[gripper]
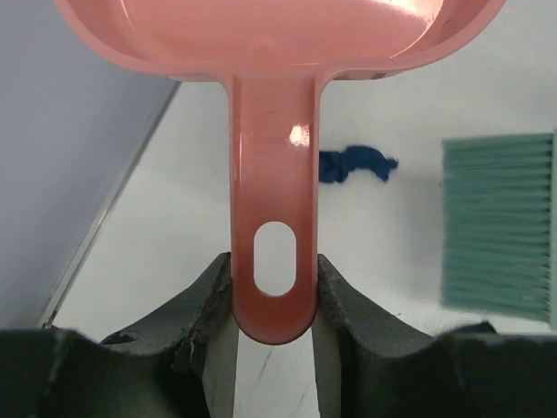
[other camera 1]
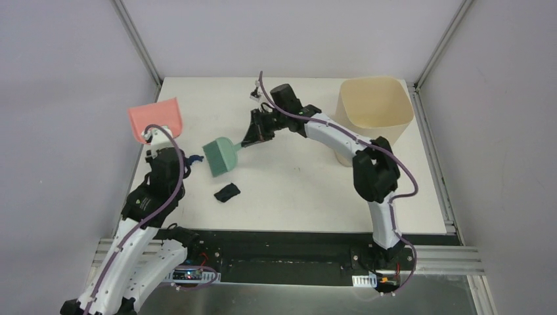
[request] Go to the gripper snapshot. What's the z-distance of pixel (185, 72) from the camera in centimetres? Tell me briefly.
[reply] About 10.8 cm from the camera.
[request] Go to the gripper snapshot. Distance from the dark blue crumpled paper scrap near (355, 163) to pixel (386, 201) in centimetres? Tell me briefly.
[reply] Just about 4.6 cm.
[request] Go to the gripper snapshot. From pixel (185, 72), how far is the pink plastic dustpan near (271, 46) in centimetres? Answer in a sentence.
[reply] My estimate is 3.5 cm.
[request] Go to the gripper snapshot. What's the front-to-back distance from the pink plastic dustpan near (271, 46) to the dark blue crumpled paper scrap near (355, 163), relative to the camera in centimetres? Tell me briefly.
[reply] 25.4 cm.
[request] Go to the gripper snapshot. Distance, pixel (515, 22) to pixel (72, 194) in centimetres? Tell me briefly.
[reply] Looks like 49.0 cm.
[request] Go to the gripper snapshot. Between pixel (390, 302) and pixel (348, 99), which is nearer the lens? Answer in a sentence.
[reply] Pixel (390, 302) is nearer.
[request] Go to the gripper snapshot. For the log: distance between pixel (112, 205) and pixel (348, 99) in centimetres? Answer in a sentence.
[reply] The distance is about 27.4 cm.
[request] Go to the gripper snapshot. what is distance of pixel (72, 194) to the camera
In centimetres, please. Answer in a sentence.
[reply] It's about 40.1 cm away.
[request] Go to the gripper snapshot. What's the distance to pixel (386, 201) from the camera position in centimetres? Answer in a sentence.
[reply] That's 37.6 cm.
